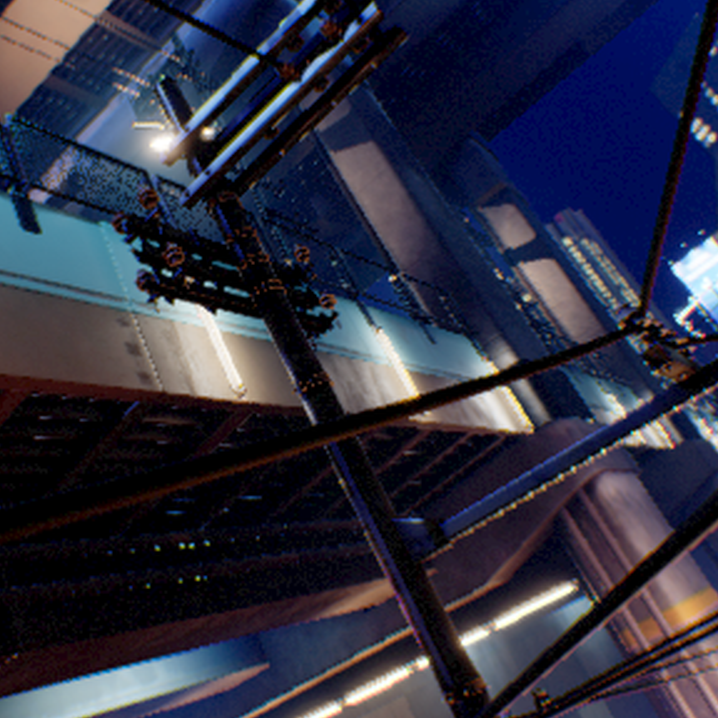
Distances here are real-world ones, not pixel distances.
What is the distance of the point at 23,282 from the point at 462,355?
11.7 metres

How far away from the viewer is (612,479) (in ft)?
60.3

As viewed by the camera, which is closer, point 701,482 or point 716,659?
point 716,659

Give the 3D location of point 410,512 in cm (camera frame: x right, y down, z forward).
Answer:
(108, 358, 1965)

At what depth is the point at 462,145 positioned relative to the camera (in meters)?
35.9

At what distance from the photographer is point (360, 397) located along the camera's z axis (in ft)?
41.6

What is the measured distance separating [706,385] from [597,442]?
543mm

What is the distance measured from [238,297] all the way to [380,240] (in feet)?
57.1

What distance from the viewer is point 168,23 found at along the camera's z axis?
2305 cm

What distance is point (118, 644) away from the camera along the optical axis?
37.9 feet

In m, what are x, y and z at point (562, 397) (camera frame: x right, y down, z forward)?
(4.57, 0.81, 19.45)

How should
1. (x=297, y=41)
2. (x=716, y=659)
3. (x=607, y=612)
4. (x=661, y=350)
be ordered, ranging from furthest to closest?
(x=716, y=659)
(x=297, y=41)
(x=661, y=350)
(x=607, y=612)

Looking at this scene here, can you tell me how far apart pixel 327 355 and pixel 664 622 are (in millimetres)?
9127

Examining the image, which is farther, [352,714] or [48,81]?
[352,714]

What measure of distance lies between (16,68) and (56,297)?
1483 centimetres

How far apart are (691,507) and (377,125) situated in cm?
1761

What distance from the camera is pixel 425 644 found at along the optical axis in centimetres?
428

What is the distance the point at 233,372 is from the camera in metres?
9.89

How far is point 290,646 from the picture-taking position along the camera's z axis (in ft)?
67.9

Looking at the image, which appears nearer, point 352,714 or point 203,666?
point 203,666

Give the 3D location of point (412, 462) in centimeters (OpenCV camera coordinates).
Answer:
(98, 205, 1678)

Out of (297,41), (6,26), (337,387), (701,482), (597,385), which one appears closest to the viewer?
(297,41)

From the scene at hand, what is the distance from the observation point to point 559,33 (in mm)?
31869
